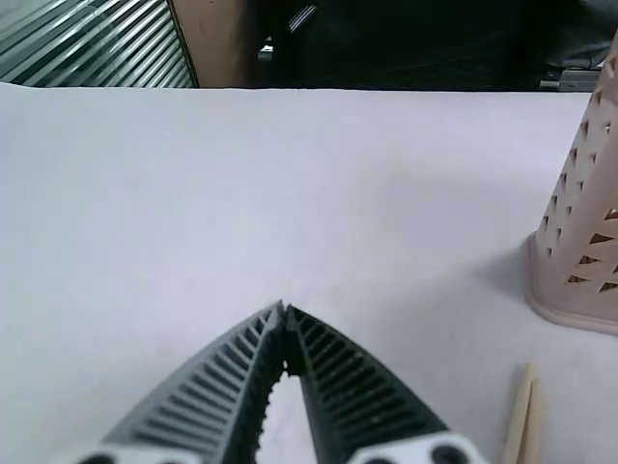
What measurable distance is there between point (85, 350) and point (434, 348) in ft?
0.71

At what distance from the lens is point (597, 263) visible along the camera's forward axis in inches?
8.70

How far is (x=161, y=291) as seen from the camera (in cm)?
30.6

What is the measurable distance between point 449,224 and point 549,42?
541mm

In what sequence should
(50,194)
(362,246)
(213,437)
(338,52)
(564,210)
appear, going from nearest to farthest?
1. (213,437)
2. (564,210)
3. (362,246)
4. (50,194)
5. (338,52)

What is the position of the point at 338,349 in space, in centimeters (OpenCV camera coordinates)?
(0.8, 2.9, 11.2)

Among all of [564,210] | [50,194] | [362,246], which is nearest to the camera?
[564,210]

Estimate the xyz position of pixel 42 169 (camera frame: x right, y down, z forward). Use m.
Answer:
(-0.268, -0.067, 0.441)

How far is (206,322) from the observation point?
0.28 metres

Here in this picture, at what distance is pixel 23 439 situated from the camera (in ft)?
0.80

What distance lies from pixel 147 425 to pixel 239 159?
34.2 centimetres

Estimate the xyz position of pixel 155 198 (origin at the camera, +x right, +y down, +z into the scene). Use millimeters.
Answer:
(-133, -33, 382)

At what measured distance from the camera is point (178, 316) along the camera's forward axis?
289 mm

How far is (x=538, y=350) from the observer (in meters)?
0.24

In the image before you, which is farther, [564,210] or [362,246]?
[362,246]

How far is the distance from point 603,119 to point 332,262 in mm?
174

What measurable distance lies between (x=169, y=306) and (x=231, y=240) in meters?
0.07

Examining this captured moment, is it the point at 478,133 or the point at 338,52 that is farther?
the point at 338,52

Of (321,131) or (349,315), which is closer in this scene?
(349,315)

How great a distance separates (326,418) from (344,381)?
0.037 feet

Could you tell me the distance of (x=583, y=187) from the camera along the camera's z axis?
209 millimetres

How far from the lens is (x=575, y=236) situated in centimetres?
22.3

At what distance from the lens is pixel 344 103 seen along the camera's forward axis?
0.45 m
